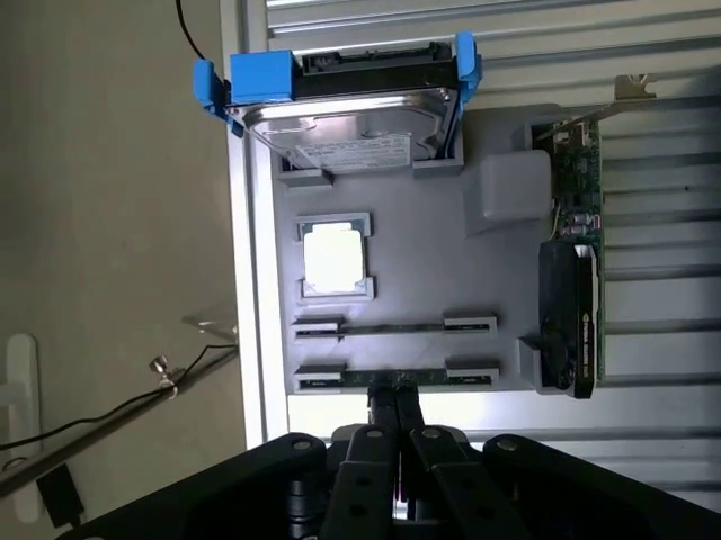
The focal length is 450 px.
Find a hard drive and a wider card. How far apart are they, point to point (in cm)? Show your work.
Hard drive: pixel (349, 123), depth ≈ 20.4 cm
Wider card: pixel (575, 303), depth ≈ 24.8 cm
Offset across the image ≈ 15.2 cm
Depth offset = 24.8 − 20.4 = 4.4 cm
Distance = √(offset across the image² + depth offset²) = √(15.2² + 4.4²) = 15.8 cm
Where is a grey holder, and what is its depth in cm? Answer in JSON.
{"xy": [496, 260], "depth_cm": 31.9}
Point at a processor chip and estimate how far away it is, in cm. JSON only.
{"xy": [332, 258], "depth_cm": 32.0}
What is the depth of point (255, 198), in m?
0.350
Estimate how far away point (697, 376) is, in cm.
31.5
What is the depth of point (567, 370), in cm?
26.0
